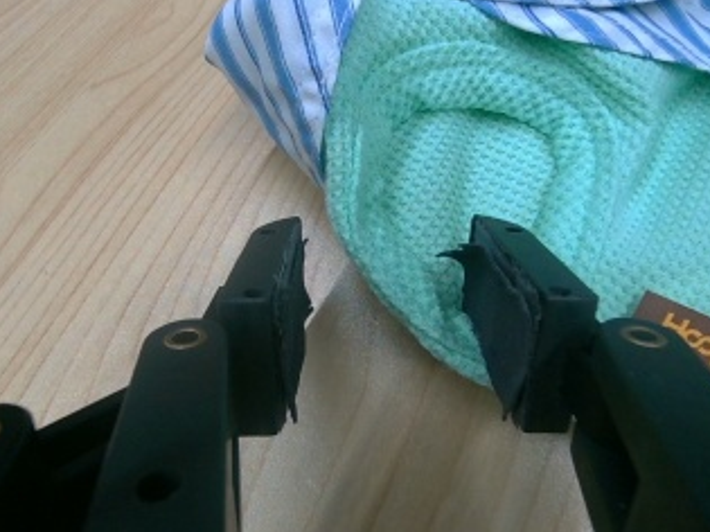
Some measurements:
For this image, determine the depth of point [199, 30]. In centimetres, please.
about 15.8 cm
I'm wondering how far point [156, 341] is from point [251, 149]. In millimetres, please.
about 79 mm
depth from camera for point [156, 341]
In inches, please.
about 2.8 in
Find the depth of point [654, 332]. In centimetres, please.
about 7.0 cm
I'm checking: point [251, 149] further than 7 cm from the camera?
yes
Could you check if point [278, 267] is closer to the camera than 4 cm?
no
